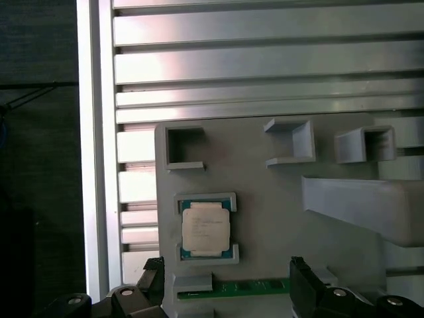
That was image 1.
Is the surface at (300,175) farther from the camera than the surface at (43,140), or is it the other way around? That would be the surface at (43,140).
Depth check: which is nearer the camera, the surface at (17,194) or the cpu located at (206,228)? That would be the cpu located at (206,228).
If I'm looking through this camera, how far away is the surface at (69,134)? About 112.3 centimetres from the camera.
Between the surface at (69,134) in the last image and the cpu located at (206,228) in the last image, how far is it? Looks like 108.6 centimetres.
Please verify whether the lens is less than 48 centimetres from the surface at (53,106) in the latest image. no
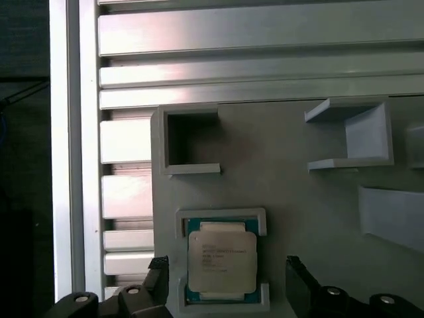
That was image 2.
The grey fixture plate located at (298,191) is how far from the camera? That's 18.0 centimetres.
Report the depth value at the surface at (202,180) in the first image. 25.6 centimetres.
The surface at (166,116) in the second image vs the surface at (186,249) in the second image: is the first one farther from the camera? no
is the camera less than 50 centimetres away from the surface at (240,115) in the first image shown yes
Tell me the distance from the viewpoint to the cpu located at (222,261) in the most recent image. Close to 16.4 centimetres.
